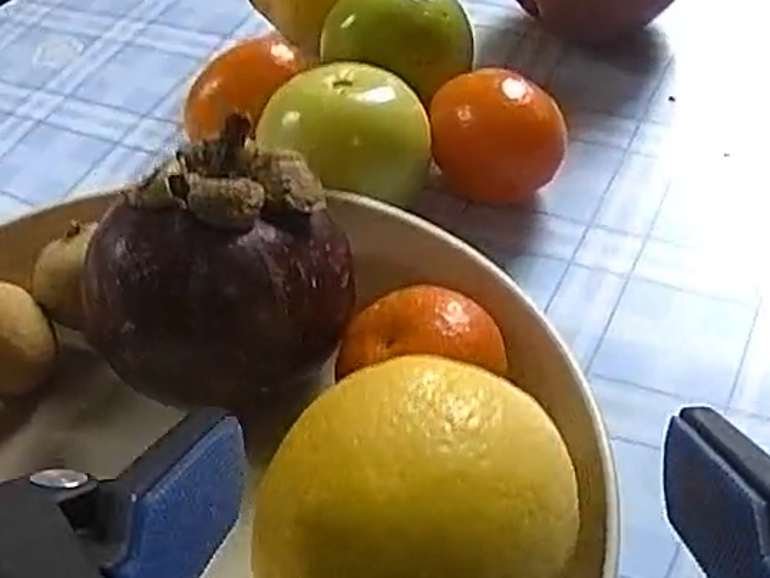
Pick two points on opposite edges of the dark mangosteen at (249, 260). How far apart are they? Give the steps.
Actual size ≈ 5.9 cm
Opposite edges: (115, 371), (326, 197)
Size in the image = √((326 - 115)² + (371 - 197)²) = 273 px
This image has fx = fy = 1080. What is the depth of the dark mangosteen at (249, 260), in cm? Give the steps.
Depth = focal length · actual size / size in the image = 1080 · 5.9 / 273 = 23.3 cm
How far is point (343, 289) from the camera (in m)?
0.235
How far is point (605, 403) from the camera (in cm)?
25.6
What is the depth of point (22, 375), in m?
0.235
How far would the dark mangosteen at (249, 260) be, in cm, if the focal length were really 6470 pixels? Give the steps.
Depth = focal length · actual size / size in the image = 6470 · 5.9 / 273 = 139.8 cm
